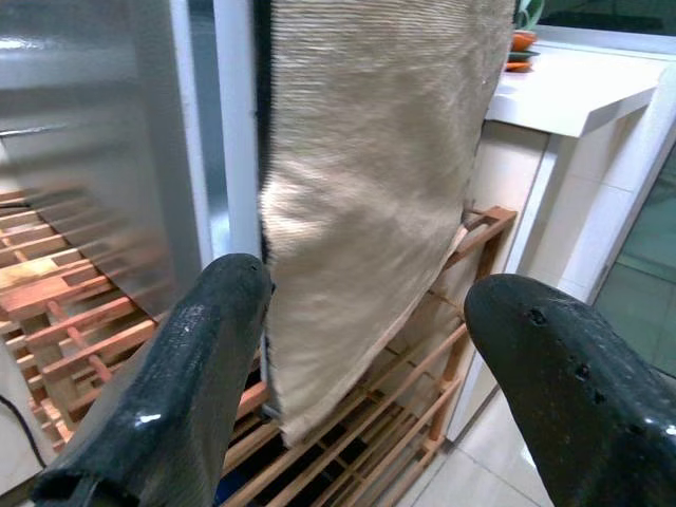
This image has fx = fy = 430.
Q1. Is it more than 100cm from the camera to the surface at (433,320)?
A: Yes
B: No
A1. B

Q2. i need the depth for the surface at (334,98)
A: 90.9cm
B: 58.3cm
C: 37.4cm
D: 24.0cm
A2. D

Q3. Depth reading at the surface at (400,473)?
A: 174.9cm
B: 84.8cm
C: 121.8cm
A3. B

